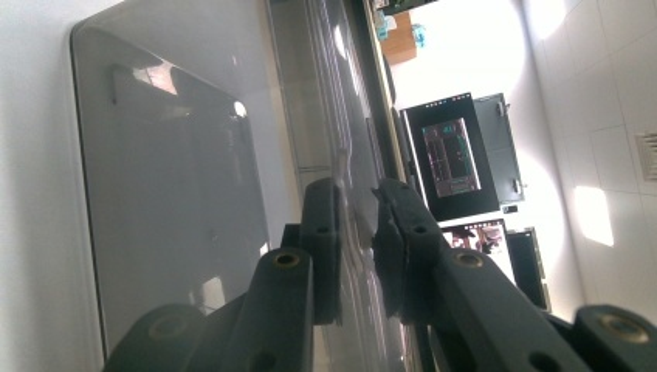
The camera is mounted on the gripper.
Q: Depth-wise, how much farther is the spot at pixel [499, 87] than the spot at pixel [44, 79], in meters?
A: 3.70 m
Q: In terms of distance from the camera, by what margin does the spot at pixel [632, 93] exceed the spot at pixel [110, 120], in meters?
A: 2.47 m
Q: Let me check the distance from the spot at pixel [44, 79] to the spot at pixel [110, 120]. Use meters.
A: 0.03 m
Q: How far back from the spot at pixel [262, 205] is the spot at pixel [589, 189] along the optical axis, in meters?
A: 3.03 m
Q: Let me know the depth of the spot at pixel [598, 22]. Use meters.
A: 2.85 m
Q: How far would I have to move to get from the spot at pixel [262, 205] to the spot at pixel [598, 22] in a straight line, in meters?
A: 3.75 m
